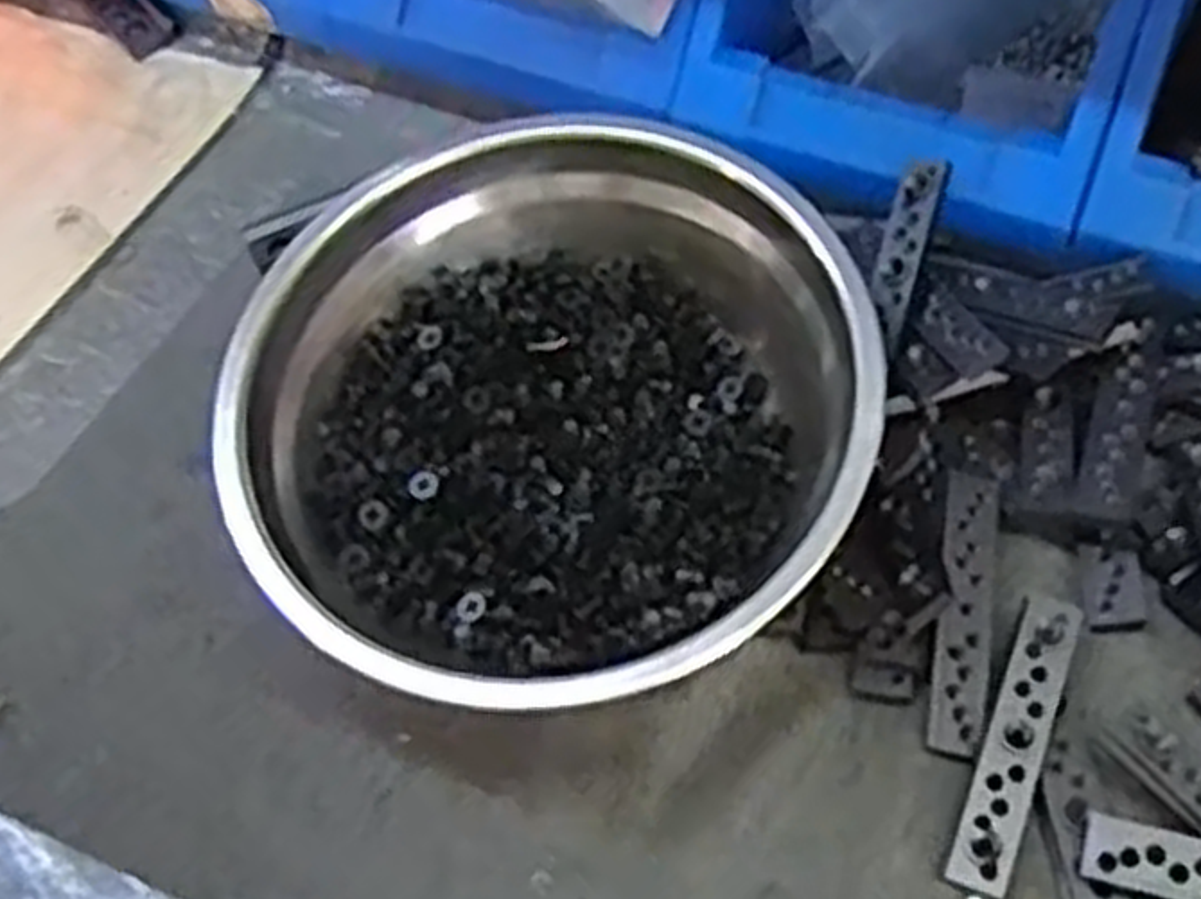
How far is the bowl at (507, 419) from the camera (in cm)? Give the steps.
Edge pixels: (208, 423), (885, 423)
Physical size: about 21.0 cm
Apparent size = 885 - 208 = 677 px
Focal length: about 1390 px
Depth = focal length * physical size / apparent size = 1390 * 21.0 / 677 = 43.1 cm
